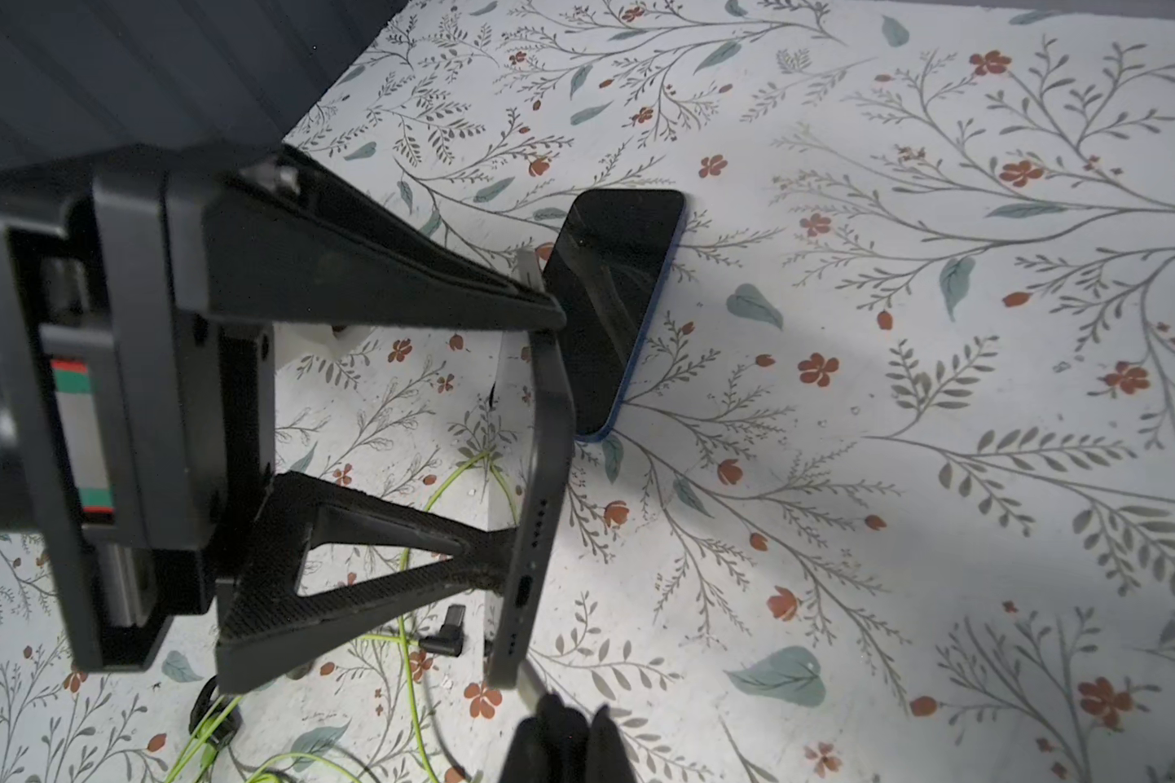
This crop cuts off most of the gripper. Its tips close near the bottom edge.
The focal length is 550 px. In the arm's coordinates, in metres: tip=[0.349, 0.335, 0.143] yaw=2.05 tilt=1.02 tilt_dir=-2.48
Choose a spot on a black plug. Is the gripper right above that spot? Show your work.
Black plug: at (443, 641)
Going straight down, the gripper lands at: (577, 753)
Error right in the picture ≈ -0.098 m
Error up in the picture ≈ 0.046 m
Picture right, in the arm's axes = (cos(yaw), sin(yaw)) = (cos(2.05), sin(2.05)) = (-0.461, 0.887)
Picture up, in the arm's axes = (-sin(yaw), cos(yaw)) = (-0.887, -0.461)
Move = error right × picture right + error up × picture up = -0.098 × (-0.461, 0.887) + 0.046 × (-0.887, -0.461) = (0.004, -0.108) m
Target = tip + move = (0.349, 0.335) + (0.004, -0.108) = (0.353, 0.227) m
Length of the move = √(0.004² + (-0.108)²) = 0.108 m
Lined up (within 0.02 m)? 0.108 ≥ 0.02, so no
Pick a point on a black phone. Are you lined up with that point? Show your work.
Black phone: at (606, 268)
Going straight down, the gripper lands at: (577, 753)
Error right in the picture ≈ -0.016 m, after correcting for the viewing angle (in raw pixels, the point is right of the landing spot)
Error up in the picture ≈ 0.223 m
Picture right, in the arm's axes = (cos(yaw), sin(yaw)) = (cos(2.05), sin(2.05)) = (-0.461, 0.887)
Picture up, in the arm's axes = (-sin(yaw), cos(yaw)) = (-0.887, -0.461)
Move = error right × picture right + error up × picture up = -0.016 × (-0.461, 0.887) + 0.223 × (-0.887, -0.461) = (-0.190, -0.117) m
Target = tip + move = (0.349, 0.335) + (-0.190, -0.117) = (0.159, 0.218) m
Length of the move = √((-0.190)² + (-0.117)²) = 0.223 m
Lined up (within 0.02 m)? 0.223 ≥ 0.02, so no
